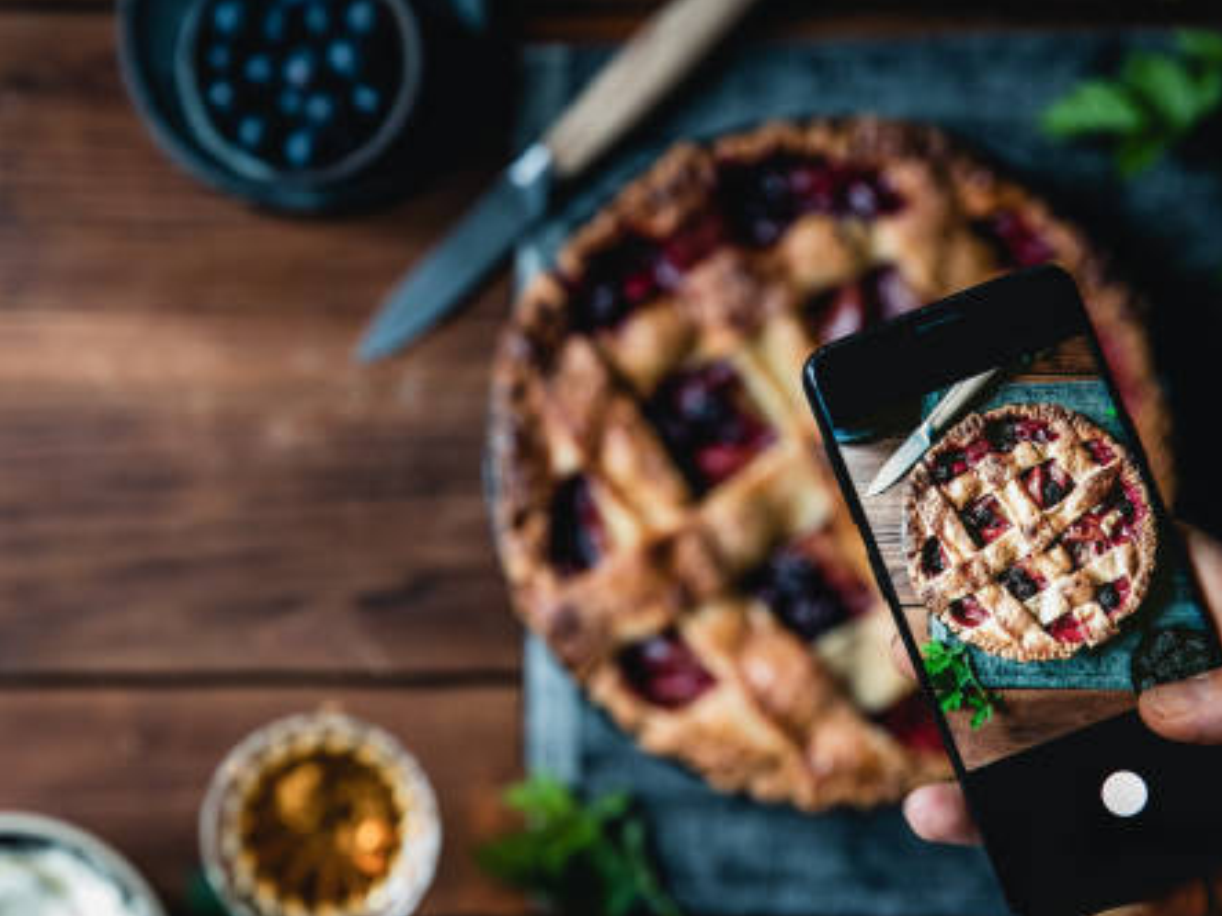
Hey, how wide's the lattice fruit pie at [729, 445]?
240 mm
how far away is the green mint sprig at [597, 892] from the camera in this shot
687 mm
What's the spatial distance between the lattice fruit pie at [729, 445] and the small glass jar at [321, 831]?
209 mm
